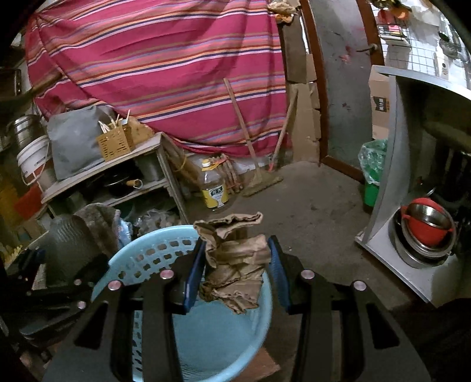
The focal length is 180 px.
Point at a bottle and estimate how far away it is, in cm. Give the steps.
Pixel: (213, 186)
Opposite edges: (205, 159), (219, 207)
Span in pixels = √((219 − 205)² + (207 − 159)²) = 50 px
True span ≈ 30.6 cm
Depth = focal length × true span / span in pixels = 180 × 30.6 / 50 = 110.2 cm
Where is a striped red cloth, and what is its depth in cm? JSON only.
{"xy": [157, 58], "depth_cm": 81.1}
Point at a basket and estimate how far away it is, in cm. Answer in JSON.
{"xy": [115, 143], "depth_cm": 66.1}
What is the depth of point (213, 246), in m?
0.101
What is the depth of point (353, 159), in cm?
114.5
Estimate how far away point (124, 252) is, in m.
0.246
